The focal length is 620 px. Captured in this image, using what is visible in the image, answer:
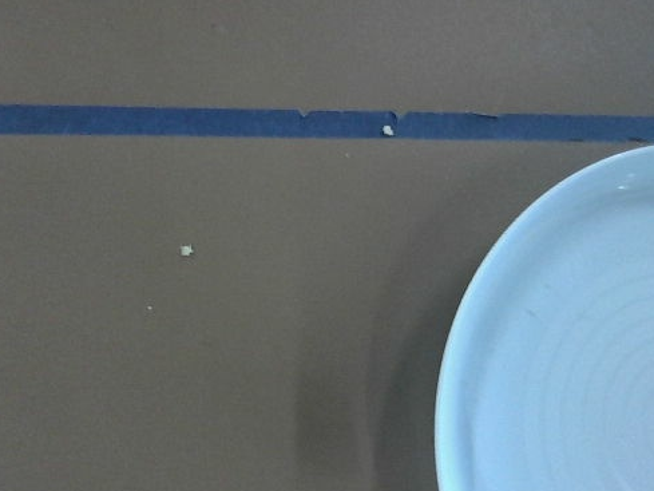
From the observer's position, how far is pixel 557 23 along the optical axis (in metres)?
0.224

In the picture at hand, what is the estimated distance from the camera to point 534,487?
0.640 ft

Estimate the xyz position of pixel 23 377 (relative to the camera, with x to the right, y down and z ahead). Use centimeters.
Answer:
(-9.1, 4.0, 18.5)

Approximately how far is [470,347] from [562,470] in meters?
0.050

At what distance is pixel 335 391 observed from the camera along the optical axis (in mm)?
197

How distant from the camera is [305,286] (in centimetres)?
20.0

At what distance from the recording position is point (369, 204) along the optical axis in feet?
0.676

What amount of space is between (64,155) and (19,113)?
2.0 cm

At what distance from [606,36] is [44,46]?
0.194 metres

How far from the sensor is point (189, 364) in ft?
0.630

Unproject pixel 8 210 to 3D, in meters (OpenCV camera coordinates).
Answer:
(-0.098, -0.011, 0.191)

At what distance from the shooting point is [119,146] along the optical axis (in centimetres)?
19.8

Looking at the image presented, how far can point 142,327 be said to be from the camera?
19.2 centimetres

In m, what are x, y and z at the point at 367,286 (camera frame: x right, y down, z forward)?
(0.013, 0.014, 0.202)

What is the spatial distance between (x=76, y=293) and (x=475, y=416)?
129 mm

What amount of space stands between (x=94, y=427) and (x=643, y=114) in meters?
0.213

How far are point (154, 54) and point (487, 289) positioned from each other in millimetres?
131

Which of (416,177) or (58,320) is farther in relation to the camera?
(416,177)

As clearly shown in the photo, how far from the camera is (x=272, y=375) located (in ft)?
0.639

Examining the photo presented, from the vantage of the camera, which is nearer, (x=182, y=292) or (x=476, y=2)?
(x=182, y=292)
